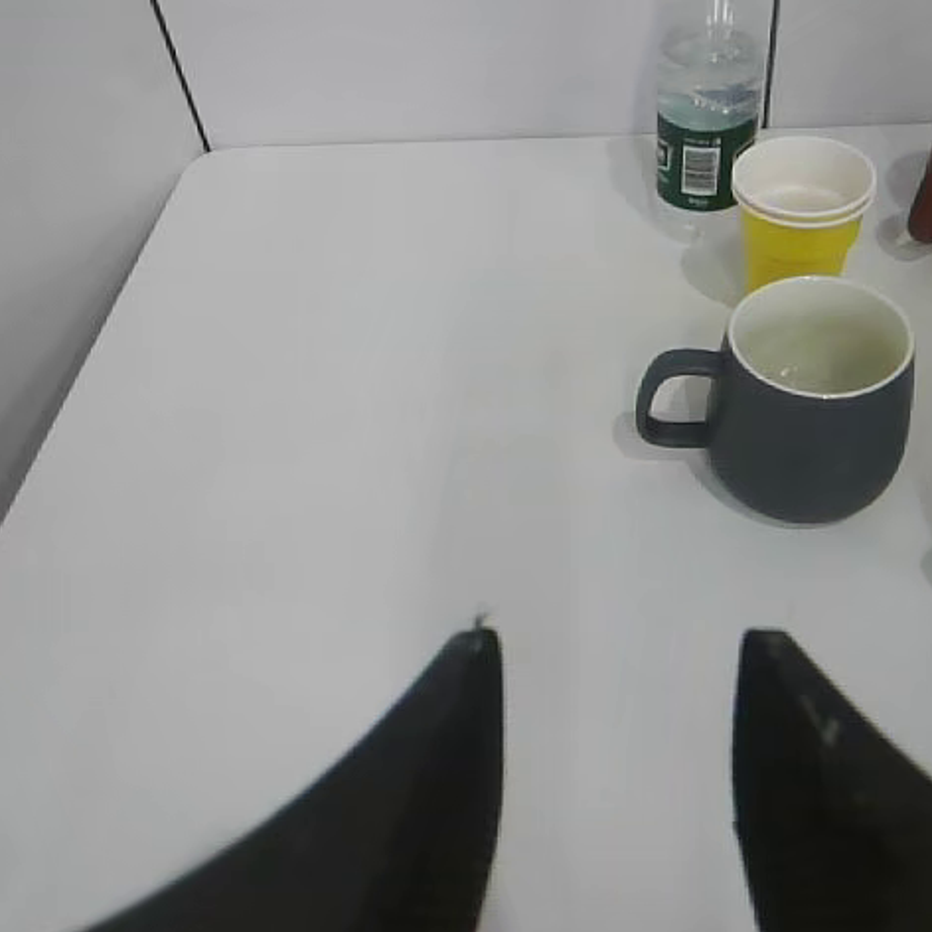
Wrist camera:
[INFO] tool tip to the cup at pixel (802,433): 0.291 m
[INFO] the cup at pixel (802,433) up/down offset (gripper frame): 0.064 m down
